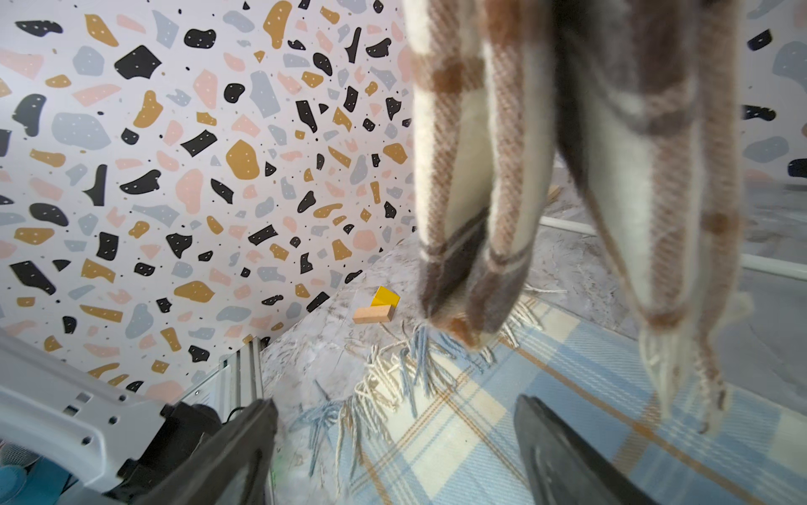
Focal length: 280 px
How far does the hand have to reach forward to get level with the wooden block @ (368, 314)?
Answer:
approx. 33.6 centimeters
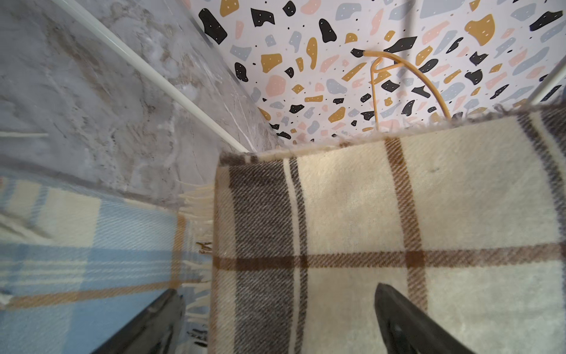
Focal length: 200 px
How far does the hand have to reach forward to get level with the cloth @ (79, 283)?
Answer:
approx. 3.9 centimeters
